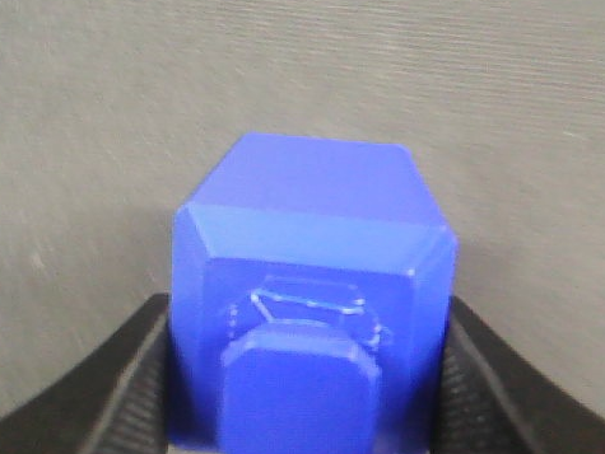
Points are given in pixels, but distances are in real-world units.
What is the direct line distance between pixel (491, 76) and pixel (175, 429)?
My estimate is 19.1 centimeters.
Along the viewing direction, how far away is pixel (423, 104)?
Approximately 24.9 centimeters.
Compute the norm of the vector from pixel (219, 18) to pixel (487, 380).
The distance is about 20.8 centimeters.
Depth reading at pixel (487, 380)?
I'd say 9.0 centimeters.
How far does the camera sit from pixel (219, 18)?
25.7 centimeters from the camera.
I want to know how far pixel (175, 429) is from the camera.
11.2 centimeters, roughly.
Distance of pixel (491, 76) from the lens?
About 24.8 centimeters from the camera.
